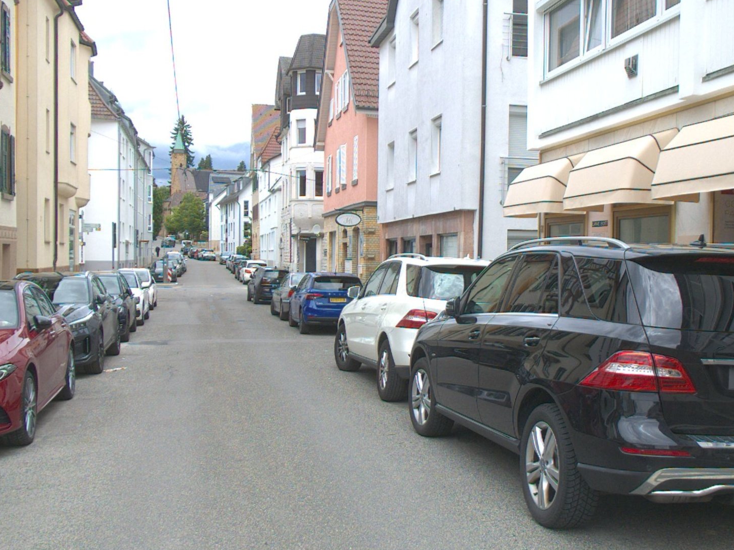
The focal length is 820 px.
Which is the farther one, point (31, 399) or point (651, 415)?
point (31, 399)

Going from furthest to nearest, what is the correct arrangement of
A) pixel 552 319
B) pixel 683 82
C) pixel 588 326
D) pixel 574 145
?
pixel 574 145, pixel 683 82, pixel 552 319, pixel 588 326

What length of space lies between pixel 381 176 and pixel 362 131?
4.48 meters

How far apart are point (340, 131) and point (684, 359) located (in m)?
33.6

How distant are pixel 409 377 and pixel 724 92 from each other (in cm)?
487

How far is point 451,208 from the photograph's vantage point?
20222 millimetres

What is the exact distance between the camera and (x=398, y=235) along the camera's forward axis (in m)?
26.1

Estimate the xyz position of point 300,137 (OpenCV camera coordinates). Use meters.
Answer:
(-4.45, -8.79, 55.20)

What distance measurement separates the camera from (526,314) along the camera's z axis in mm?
5839

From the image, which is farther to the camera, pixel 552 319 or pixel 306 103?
pixel 306 103

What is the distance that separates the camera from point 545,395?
544cm

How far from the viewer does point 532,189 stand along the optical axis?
13.4m

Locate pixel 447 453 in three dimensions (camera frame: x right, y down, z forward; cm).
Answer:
(71, 149, 712)

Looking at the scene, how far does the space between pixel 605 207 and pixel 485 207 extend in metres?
7.21

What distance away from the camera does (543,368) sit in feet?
17.3

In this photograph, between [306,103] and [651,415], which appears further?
[306,103]

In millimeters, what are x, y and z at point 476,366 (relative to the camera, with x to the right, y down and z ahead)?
(854, 683, 6392)

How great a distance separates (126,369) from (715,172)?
9.16 m

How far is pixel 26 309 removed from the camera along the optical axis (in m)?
8.38

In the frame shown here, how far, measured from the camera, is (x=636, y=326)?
4.39 m

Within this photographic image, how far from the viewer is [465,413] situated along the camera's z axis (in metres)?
7.99

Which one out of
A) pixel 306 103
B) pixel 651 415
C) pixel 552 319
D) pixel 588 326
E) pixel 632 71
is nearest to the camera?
pixel 651 415

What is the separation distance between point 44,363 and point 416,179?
53.2ft
